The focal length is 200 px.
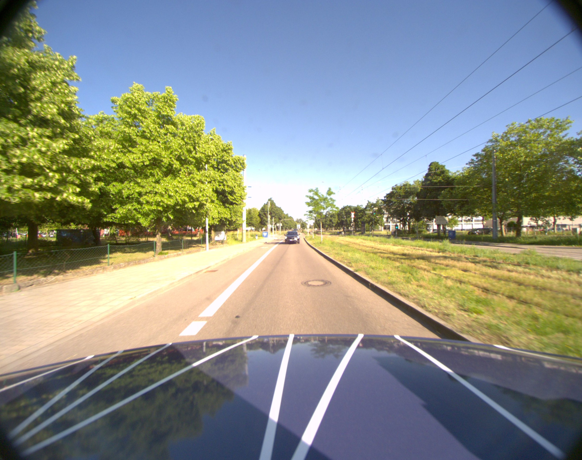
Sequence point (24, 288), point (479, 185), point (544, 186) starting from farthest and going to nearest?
point (479, 185), point (544, 186), point (24, 288)

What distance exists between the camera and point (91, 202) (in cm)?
787

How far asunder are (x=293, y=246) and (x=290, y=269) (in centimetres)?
1476

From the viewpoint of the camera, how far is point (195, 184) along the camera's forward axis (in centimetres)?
1042

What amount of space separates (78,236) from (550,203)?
166ft

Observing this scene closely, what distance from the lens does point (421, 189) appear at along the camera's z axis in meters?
42.6

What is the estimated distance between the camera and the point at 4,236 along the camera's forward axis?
736 inches

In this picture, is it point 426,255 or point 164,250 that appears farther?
point 164,250

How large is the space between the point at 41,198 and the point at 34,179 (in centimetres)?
96

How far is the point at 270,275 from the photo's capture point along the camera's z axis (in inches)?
312

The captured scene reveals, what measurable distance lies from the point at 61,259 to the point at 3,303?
8.54 metres

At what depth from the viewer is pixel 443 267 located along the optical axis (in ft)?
29.9

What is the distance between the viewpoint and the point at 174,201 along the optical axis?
9.94 meters

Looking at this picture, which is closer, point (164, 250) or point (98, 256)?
point (98, 256)

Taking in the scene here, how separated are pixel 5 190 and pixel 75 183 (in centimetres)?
195

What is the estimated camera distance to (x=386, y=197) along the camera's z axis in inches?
2021

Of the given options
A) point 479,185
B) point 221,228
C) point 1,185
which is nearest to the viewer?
point 1,185

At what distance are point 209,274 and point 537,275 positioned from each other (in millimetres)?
12508

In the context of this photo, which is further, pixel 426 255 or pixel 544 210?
pixel 544 210

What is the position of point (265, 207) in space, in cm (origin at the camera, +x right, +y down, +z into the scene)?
(-912, -841, 6974)

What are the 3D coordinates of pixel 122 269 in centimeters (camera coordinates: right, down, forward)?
(-690, 152, 834)

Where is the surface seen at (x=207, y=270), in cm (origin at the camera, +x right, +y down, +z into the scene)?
(-366, 168, 886)

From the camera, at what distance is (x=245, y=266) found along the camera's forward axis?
1012 centimetres
